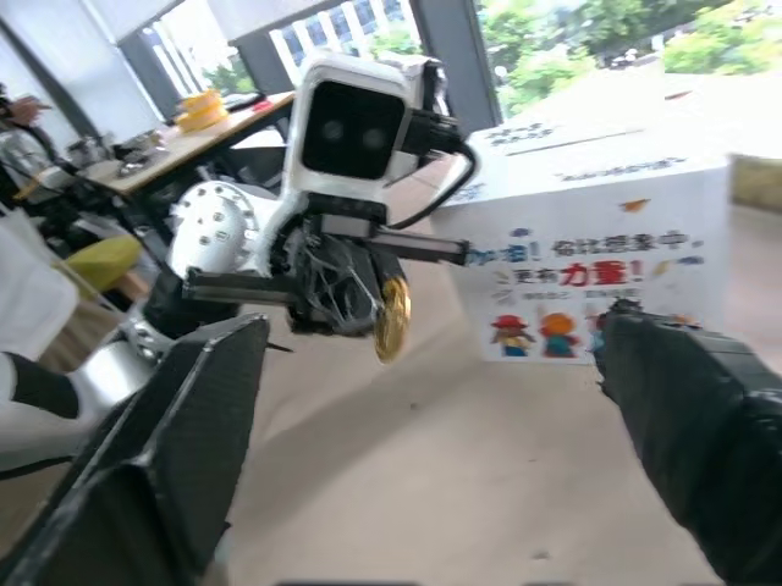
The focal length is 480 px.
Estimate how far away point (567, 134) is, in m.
0.31
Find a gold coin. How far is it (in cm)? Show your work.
Location: (392, 324)
Opposite edges: (384, 362), (401, 278)
Apparent span = √((401 − 384)² + (362 − 278)²) = 86 px
Actual span ≈ 3.9 cm
Depth = focal length × actual span ÷ apparent span = 480 × 3.9 ÷ 86 = 21.8 cm
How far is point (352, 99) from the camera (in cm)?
19.9
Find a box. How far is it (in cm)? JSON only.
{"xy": [584, 225], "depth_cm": 27.1}
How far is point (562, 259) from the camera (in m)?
0.29
